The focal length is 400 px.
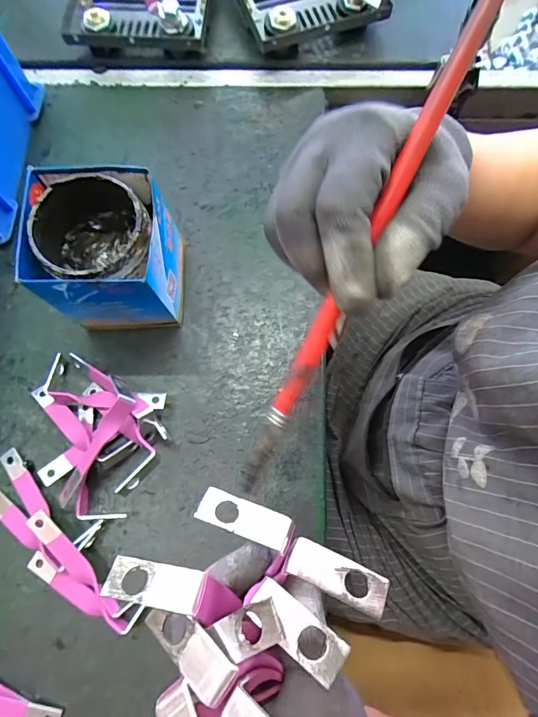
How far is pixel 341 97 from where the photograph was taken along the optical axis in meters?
0.468

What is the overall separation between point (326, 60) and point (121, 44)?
222 millimetres

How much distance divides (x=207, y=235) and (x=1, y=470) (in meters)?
0.286

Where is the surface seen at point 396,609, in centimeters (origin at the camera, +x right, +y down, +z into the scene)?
(14.0, 27.5, 42.0)

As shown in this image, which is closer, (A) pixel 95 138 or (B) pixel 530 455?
(B) pixel 530 455

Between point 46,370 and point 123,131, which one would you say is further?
point 123,131

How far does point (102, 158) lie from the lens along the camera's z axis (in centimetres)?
43.2

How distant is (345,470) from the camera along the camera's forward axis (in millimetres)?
472

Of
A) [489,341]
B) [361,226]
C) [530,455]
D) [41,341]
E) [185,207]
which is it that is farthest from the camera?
[185,207]

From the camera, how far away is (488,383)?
0.243 metres

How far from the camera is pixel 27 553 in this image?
1.088 ft

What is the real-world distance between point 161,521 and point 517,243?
1.250 feet

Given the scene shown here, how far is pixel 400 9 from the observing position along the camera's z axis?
467mm

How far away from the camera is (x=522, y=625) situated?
0.689 feet

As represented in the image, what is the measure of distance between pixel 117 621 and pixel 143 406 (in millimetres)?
166

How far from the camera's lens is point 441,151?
0.595 feet

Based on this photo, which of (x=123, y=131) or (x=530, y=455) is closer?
(x=530, y=455)

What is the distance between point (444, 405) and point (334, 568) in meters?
0.247

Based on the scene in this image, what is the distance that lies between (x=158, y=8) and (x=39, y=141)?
0.615ft

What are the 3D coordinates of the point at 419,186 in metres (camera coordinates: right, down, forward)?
(0.067, -0.076, 0.180)

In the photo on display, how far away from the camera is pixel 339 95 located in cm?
46.7

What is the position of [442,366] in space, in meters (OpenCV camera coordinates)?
(0.169, 0.008, 0.384)

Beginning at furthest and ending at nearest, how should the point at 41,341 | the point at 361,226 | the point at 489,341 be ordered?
the point at 41,341, the point at 489,341, the point at 361,226
